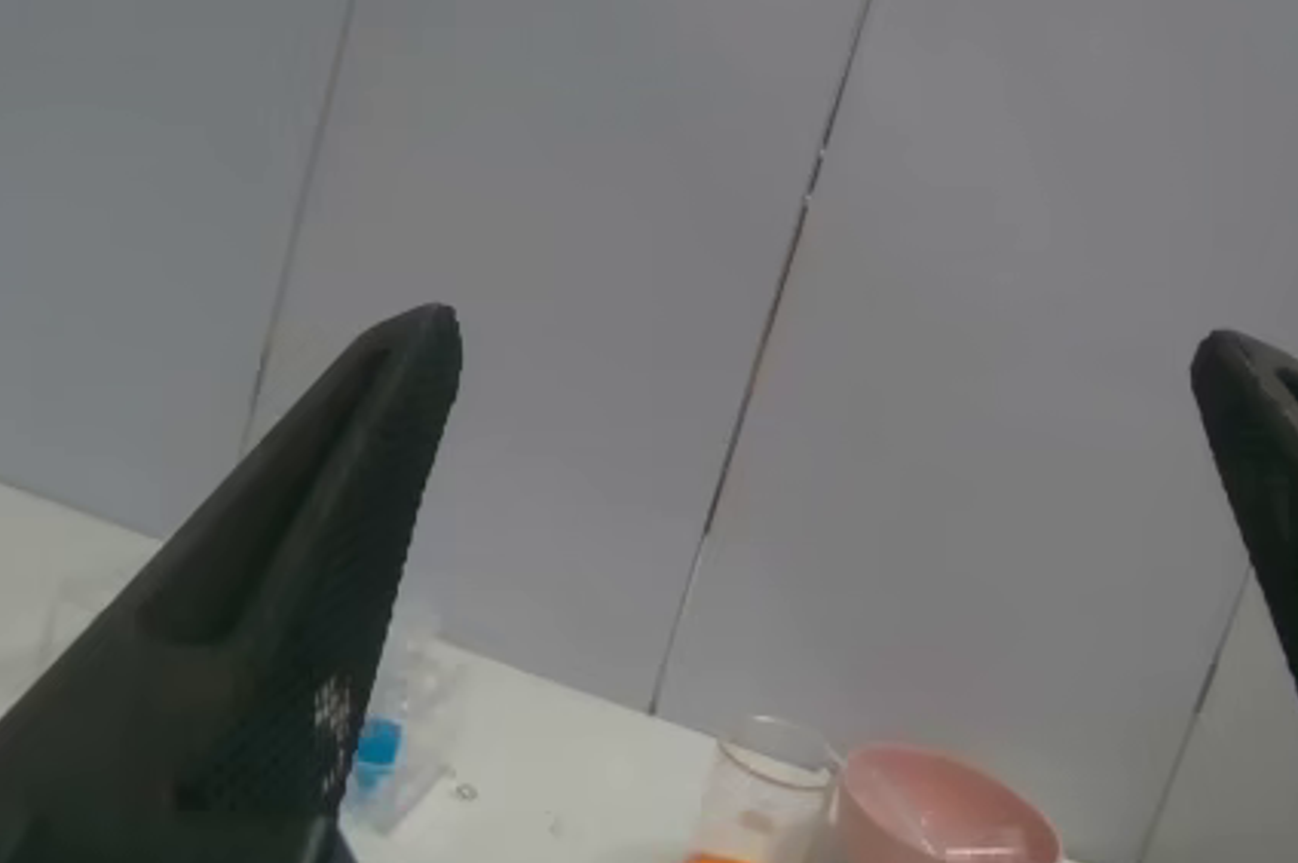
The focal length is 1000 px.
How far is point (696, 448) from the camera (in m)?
0.79
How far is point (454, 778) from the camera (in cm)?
64.7
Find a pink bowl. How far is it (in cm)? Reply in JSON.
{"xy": [910, 784], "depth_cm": 71.2}
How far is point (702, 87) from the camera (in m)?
0.76
